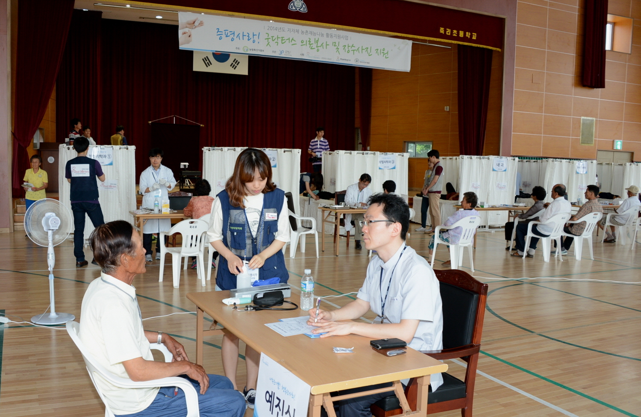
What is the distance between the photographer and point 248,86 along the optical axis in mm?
16766

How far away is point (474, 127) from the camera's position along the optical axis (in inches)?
499

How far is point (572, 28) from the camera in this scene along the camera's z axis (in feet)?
44.4

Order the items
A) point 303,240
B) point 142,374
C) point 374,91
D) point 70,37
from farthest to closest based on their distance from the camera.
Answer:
point 374,91 > point 70,37 > point 303,240 > point 142,374

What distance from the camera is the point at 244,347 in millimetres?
3953

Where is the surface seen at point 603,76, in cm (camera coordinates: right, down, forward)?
(772, -359, 1397)

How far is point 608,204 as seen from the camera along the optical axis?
11.1 meters

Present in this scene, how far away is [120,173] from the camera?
8.62 metres

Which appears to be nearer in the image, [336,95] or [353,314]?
[353,314]

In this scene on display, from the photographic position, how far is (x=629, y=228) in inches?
403

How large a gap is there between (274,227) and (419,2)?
906cm

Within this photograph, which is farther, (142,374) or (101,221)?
(101,221)

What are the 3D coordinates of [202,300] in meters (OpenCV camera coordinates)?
(-0.59, 0.46, 2.57)

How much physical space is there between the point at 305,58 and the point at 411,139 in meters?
6.78

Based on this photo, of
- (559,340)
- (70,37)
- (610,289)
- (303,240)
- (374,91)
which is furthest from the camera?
(374,91)

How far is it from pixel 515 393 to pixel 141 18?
47.2 feet

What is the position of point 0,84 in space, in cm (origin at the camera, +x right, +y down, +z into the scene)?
(-545, -211, 872)

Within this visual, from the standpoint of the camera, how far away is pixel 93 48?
45.7 ft

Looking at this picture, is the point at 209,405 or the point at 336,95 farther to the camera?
the point at 336,95

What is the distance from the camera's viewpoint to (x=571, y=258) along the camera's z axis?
333 inches

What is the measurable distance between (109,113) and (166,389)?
48.1 feet

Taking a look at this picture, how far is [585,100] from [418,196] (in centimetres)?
597

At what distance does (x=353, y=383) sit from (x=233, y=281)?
1.50 meters
